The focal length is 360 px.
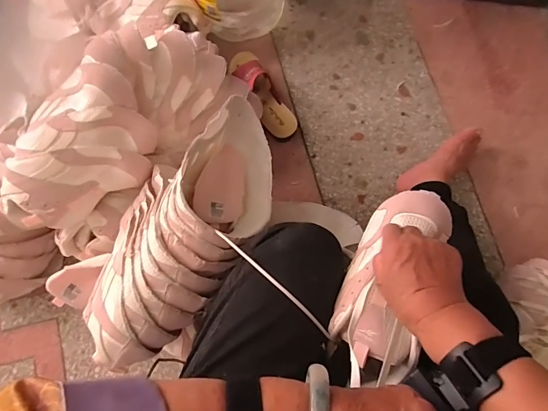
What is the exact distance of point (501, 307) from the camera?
46.7 cm

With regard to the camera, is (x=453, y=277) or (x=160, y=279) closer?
(x=453, y=277)

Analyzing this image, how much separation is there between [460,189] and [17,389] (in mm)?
826

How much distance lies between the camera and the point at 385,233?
370 mm

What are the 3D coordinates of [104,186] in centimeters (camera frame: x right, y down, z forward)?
(-27.5, -3.1, 59.3)

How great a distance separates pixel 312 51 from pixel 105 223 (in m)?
0.591

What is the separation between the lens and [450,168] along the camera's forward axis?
2.380 feet

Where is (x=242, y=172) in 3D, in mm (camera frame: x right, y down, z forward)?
(-50, -52, 584)

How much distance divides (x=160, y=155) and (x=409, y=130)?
0.538 m

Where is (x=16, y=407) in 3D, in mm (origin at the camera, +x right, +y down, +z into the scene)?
(-142, 112, 202)

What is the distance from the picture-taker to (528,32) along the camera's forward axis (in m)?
0.868

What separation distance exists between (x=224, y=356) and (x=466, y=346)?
0.218 metres

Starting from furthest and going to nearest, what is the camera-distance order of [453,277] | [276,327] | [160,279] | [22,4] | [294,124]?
[22,4] → [294,124] → [160,279] → [276,327] → [453,277]

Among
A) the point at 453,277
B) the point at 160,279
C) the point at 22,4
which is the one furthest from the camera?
the point at 22,4

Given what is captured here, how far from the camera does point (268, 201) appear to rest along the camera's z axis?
585 mm

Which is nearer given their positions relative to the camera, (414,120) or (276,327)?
(276,327)

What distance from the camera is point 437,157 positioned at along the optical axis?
2.412 ft

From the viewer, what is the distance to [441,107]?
0.831 metres

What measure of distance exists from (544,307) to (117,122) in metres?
0.743

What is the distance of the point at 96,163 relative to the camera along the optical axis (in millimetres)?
572

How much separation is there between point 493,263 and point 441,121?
329 mm

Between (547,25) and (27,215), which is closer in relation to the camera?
(27,215)

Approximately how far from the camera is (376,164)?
806 mm
